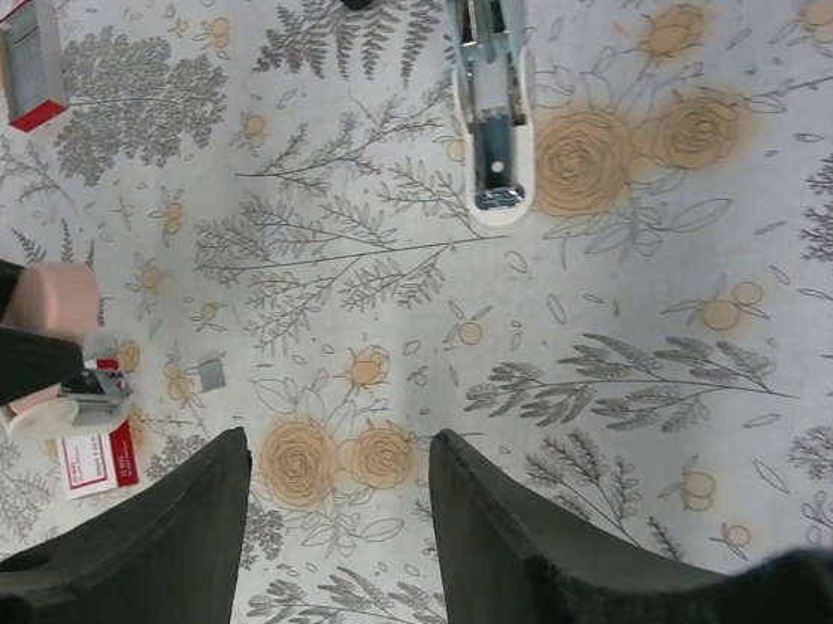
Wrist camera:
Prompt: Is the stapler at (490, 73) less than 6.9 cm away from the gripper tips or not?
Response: nope

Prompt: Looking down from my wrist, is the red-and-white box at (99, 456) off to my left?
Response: yep

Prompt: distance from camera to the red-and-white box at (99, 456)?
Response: Roughly 32.8 cm from the viewpoint.

